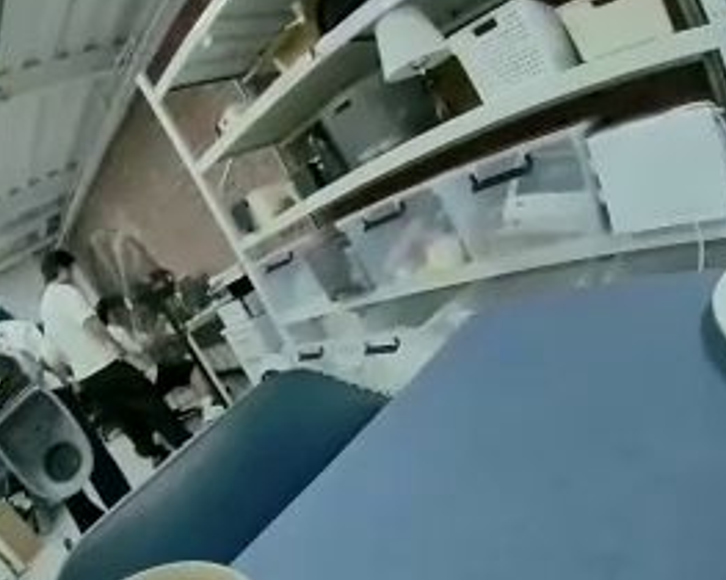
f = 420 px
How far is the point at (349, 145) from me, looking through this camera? 1446 mm
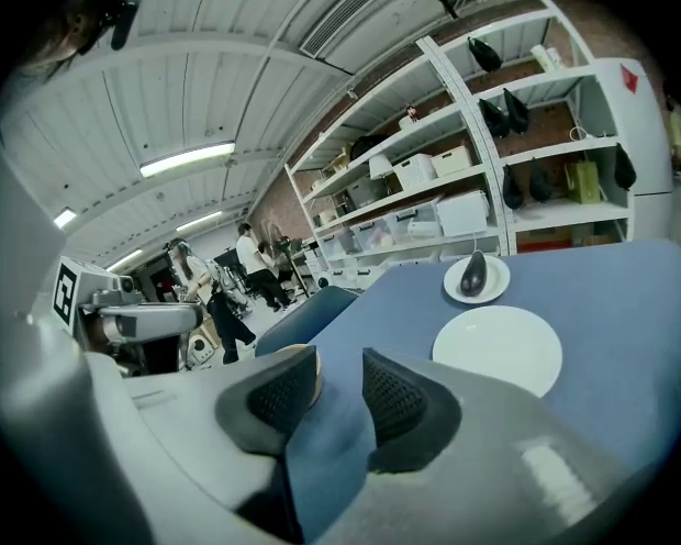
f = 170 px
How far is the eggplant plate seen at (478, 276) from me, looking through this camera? 224 mm
